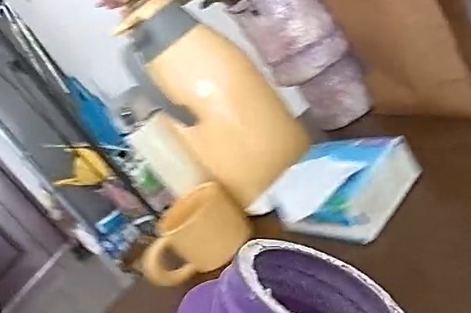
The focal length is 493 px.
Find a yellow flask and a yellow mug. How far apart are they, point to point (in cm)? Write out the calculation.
Yellow flask: at (213, 112), depth: about 56.6 cm
Yellow mug: at (197, 239), depth: about 59.1 cm
Difference in the image plane: about 15.3 cm
Depth difference = 59.1 - 56.6 = 2.5 cm
Total distance = sqrt(difference in the image plane^2 + depth difference^2) = sqrt(15.3^2 + 2.5^2) = 15.5 cm
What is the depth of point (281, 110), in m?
0.609
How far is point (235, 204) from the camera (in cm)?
63.6
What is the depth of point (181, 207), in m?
0.636
